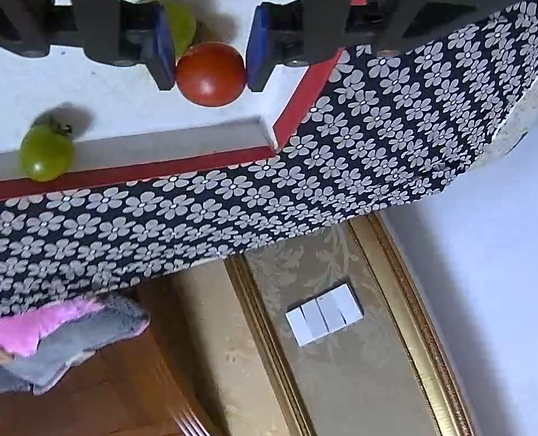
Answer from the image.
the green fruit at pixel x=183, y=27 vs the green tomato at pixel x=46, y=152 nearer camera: The green fruit
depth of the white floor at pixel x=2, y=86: 18.9 centimeters
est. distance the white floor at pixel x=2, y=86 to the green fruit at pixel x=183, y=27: 10.9 centimeters
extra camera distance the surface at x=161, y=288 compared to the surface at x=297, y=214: 61.9 centimeters
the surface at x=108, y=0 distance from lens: 6.5 centimeters
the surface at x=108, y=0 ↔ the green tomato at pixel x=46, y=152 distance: 18.2 centimeters
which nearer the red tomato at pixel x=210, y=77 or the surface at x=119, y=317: The red tomato at pixel x=210, y=77
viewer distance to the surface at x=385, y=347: 87.9 centimeters
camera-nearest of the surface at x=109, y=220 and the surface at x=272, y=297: The surface at x=109, y=220
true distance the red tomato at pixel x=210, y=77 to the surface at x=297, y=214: 42.5 centimeters
